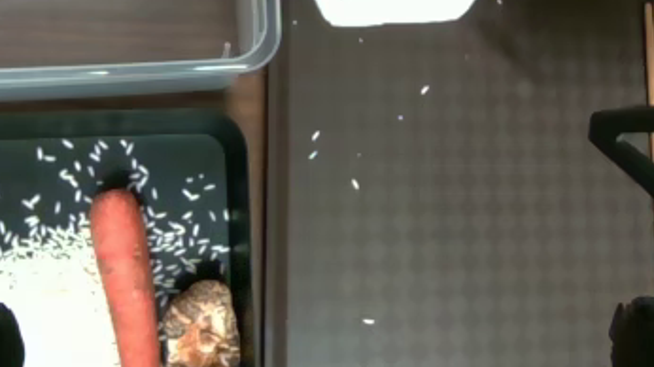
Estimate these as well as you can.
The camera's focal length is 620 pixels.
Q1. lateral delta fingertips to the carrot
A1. left: 4.2 in

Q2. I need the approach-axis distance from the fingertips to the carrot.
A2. 7.8 in

